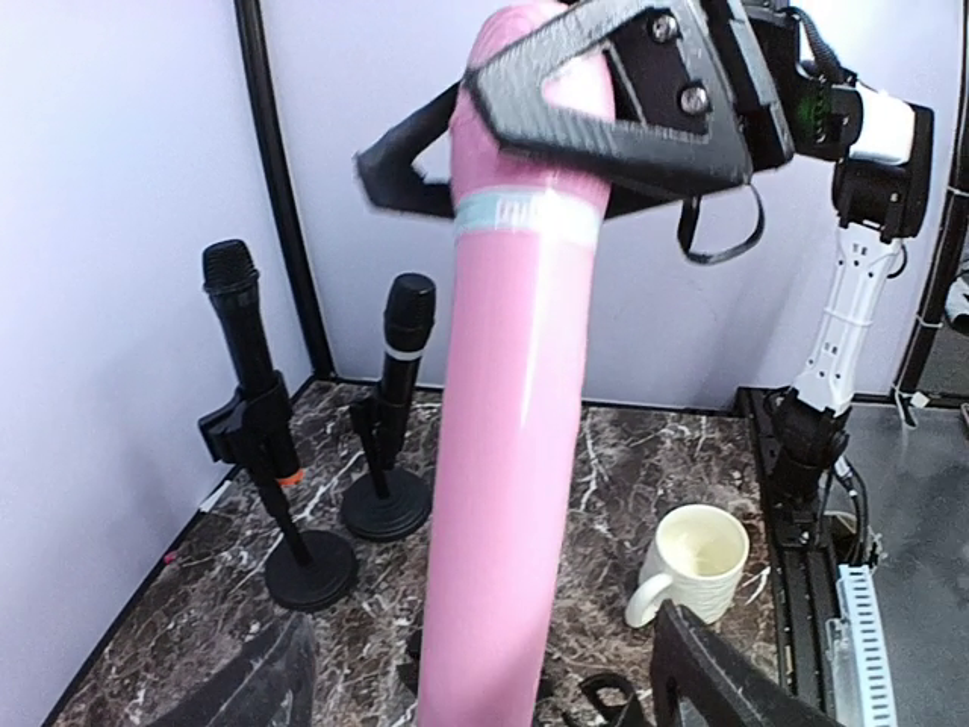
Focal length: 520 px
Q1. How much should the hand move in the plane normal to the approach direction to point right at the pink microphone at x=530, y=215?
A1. right: 0.4 in and up: 2.8 in

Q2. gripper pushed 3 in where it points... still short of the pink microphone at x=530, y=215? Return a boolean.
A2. false

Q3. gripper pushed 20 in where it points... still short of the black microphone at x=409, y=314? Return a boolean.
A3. false

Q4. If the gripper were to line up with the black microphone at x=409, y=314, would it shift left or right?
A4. left

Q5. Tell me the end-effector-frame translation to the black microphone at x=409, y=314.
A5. left: 2.2 in, down: 1.9 in and forward: 13.8 in

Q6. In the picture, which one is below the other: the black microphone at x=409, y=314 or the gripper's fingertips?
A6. the gripper's fingertips

